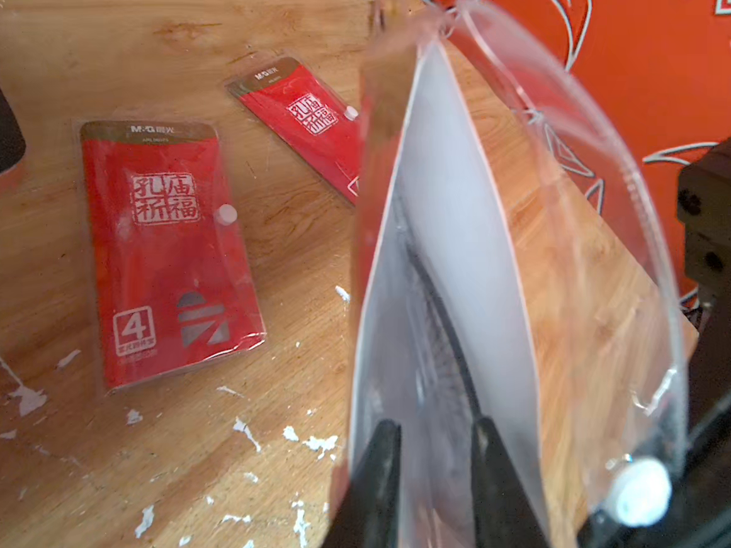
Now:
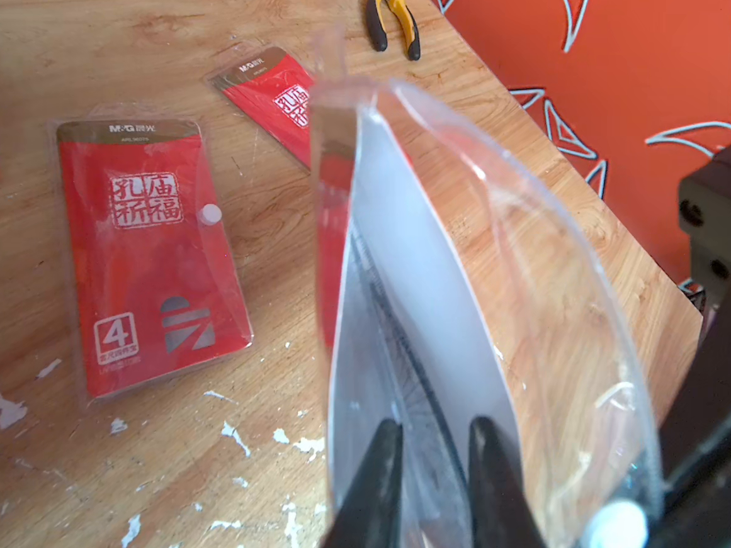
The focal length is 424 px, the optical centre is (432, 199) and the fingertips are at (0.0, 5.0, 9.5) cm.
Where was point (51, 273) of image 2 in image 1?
[72, 266]
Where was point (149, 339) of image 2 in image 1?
[166, 333]
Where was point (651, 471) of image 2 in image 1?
[677, 426]
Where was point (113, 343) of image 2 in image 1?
[131, 336]
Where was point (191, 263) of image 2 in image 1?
[206, 261]
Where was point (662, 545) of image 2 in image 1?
[685, 501]
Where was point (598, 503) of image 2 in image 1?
[622, 465]
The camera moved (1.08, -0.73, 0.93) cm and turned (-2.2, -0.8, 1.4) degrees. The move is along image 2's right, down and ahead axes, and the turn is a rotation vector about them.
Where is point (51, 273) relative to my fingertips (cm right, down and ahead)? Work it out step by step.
Match in image 1: (72, 266)
Lens distortion: small
Corrected for the turn = (72, 266) rotated by (2.2, 0.8, -1.4) degrees = (86, 257)
Disparity in x = 86 − 51 = 35 px
Pixels from centre = 86 − 432 = -346 px
Depth = (focal length × move right − pixels from centre × move ahead) / disparity = (424 × 1.08 − (-346) × 0.93) / 35 = (457.92 − (-321.78)) / 35 = 779.7 / 35 = 22.3 cm
Right of the camera ≈ -20.1 cm
Down from the camera ≈ 3.7 cm
Offset = (right, down, depth) − fingertips = (-20.1, 3.7, 22.3) − (0.0, 5.0, 9.5) = (-20.1, -1.3, 12.8) cm
Is that point where the fingertips would close? no
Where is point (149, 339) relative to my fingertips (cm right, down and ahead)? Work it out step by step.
Match in image 1: (166, 333)
Lens distortion: small
Corrected for the turn = (166, 333) rotated by (2.2, 0.8, -1.4) degrees = (180, 320)
Disparity in x = 180 − 149 = 31 px
Pixels from centre = 180 − 432 = -252 px
Depth = (focal length × move right − pixels from centre × move ahead) / disparity = (424 × 1.08 − (-252) × 0.93) / 31 = (457.92 − (-234.36)) / 31 = 692.28 / 31 = 22.3 cm
Right of the camera ≈ -14.9 cm
Down from the camera ≈ 6.9 cm
Offset = (right, down, depth) − fingertips = (-14.9, 6.9, 22.3) − (0.0, 5.0, 9.5) = (-14.9, 1.9, 12.8) cm
Is that point where the fingertips would close? no
